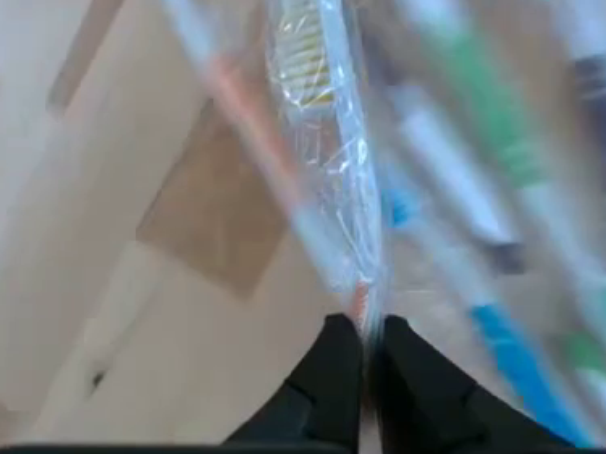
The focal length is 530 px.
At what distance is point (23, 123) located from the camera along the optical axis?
18.6cm

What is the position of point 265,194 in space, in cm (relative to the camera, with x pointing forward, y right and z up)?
(17.5, -1.2, 1.0)

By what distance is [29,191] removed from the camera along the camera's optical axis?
184mm

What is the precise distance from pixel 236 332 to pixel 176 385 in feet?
0.089

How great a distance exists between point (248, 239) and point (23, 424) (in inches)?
3.93

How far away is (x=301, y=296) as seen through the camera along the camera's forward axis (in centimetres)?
17.1

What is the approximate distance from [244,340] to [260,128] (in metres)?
0.070

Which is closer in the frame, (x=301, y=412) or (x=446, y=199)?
(x=301, y=412)

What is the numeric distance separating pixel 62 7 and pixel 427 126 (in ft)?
0.438

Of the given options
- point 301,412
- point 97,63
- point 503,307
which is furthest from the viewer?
point 97,63

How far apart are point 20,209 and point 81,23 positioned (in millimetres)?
68

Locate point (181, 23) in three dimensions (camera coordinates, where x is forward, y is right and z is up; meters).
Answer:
(0.183, -0.041, 0.069)

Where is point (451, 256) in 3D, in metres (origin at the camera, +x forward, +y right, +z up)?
(0.166, 0.048, -0.009)

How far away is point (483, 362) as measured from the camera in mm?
163

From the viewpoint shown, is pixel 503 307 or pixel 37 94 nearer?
pixel 503 307

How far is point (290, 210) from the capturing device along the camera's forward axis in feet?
0.568

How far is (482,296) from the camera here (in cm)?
16.4

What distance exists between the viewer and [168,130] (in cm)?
18.0

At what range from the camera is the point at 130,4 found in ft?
0.609

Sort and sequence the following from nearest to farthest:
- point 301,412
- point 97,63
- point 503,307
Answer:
point 301,412
point 503,307
point 97,63

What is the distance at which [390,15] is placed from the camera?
175 millimetres

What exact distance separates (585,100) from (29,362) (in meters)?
0.203

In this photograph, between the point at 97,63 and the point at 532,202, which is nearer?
the point at 532,202
